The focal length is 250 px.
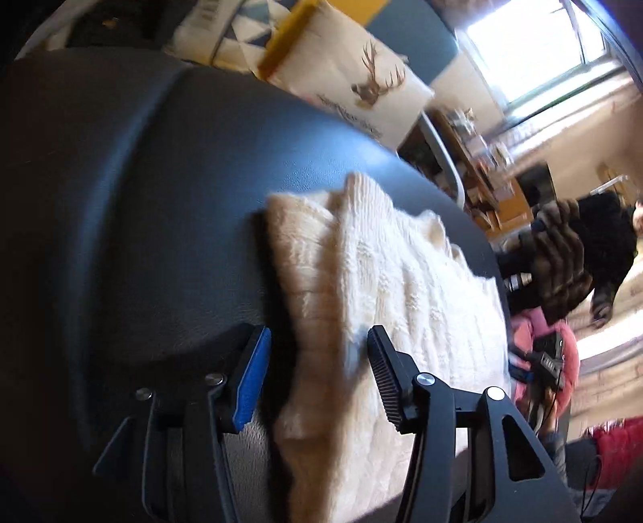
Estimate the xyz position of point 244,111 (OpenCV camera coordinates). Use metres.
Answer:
(-0.064, -0.136, 0.180)

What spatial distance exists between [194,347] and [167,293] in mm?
31

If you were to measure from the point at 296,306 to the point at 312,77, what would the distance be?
2.007ft

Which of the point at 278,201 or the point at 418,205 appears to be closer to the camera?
the point at 278,201

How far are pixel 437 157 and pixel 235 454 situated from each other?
0.86 meters

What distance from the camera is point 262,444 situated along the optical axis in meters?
0.11

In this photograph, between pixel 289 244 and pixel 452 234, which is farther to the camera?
pixel 452 234

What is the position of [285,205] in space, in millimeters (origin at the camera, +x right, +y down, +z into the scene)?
(-20, -39, 149)

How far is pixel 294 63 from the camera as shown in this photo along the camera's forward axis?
18.04 inches

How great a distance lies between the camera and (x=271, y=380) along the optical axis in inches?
5.09

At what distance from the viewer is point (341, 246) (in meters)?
0.14

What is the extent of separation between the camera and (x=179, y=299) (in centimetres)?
11.4

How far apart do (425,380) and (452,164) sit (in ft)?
2.65

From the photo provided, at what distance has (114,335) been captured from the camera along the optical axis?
0.09 meters

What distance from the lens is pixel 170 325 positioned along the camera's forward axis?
0.11 m

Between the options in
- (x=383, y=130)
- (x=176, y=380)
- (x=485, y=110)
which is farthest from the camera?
(x=485, y=110)

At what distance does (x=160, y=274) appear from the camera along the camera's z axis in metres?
0.11

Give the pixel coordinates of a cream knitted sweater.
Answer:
(386,306)
